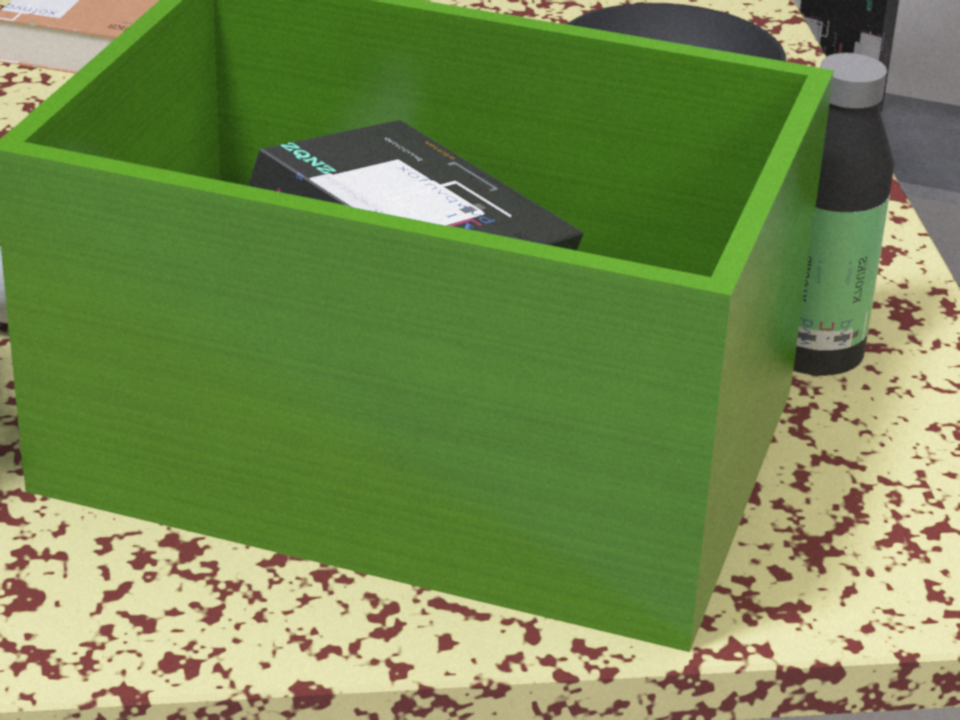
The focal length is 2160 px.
Q: How far from the bottle at (846, 221) is point (321, 167)?
a: 40.0 centimeters b: 25.2 centimeters c: 63.5 centimeters
A: b
Q: How far from point (614, 136) is point (84, 354)?
a: 26.0 centimeters b: 42.5 centimeters
A: a
Q: How far from point (732, 133) is point (660, 554)?
a: 21.2 centimeters b: 40.5 centimeters c: 77.2 centimeters
A: a
Q: How far from point (436, 122) is point (6, 376)?
a: 56.7 centimeters b: 23.6 centimeters c: 87.8 centimeters d: 36.6 centimeters
A: b
Q: Estimate the distance from the camera to the bottle at (846, 221).
a: 99.9 centimeters b: 59.9 centimeters c: 166.6 centimeters d: 277.6 centimeters
A: a
Q: Depth reading at point (436, 122)?
a: 100.7 centimeters b: 40.5 centimeters c: 63.9 centimeters d: 25.7 centimeters
A: a
Q: Find the distance between point (321, 167) and the camera.
a: 91.4 centimeters b: 182.6 centimeters
A: a
